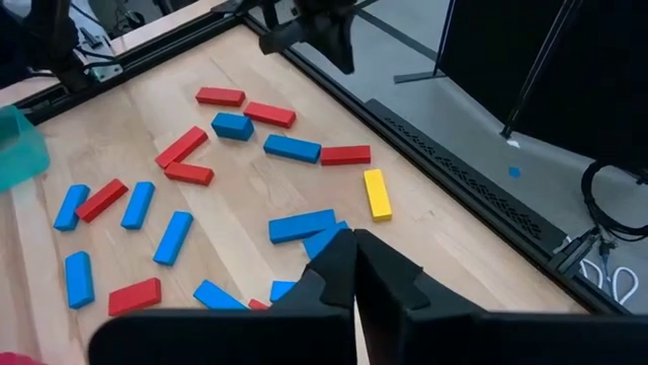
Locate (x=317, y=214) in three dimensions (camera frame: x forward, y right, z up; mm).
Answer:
(449, -11, -40)

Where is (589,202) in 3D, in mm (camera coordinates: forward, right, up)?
(1269, 1033, -68)

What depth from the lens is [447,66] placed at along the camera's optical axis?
69.19 inches

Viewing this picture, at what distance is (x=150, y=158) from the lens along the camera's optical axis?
562 mm

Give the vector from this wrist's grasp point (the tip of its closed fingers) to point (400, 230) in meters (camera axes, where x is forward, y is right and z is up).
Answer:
(0.328, 0.089, -0.042)

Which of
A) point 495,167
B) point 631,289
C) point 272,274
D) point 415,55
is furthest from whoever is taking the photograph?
point 415,55

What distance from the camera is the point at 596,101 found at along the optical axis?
3.989ft

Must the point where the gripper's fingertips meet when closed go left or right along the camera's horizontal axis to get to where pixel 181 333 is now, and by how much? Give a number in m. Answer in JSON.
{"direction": "left", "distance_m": 0.026}

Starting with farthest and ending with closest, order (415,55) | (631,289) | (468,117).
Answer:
(415,55) > (468,117) > (631,289)

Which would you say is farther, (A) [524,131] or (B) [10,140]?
(A) [524,131]

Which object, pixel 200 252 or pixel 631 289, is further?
pixel 631 289

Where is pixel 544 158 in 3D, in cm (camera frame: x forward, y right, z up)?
(146.4, 98.4, 11.8)

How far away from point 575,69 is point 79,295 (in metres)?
1.545

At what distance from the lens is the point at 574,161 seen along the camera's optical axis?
4.724 feet

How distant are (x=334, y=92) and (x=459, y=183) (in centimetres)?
26.9

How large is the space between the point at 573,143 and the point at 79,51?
173.6 cm

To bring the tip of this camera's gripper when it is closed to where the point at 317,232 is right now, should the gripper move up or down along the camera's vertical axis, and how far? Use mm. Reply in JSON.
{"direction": "down", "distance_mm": 45}

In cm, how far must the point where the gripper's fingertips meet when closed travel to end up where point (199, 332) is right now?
7.8

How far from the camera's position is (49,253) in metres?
0.478

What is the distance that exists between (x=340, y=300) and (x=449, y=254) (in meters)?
0.389

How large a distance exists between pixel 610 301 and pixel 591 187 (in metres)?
1.277

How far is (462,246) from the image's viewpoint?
1.363 ft

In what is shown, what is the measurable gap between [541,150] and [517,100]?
0.268m

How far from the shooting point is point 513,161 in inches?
57.91

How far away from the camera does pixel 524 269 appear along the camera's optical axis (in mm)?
391

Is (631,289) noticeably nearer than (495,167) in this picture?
Yes

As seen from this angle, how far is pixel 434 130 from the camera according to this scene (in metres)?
1.622
